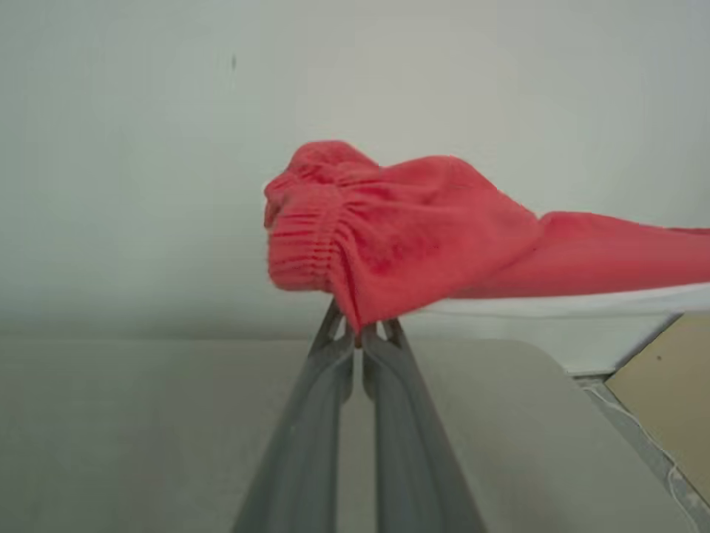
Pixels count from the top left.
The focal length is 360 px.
<question>does the camera sit more than 61cm from the surface at [418, 123]
Return a boolean.</question>
<answer>false</answer>
<question>How far is the surface at [552, 340] from me, looking through this camera? A rough figure will do.</question>
<answer>~83cm</answer>
<question>Work out how far the surface at [650, 143] is from the camera's viewpoint. A rough figure will do.</question>
<answer>~54cm</answer>
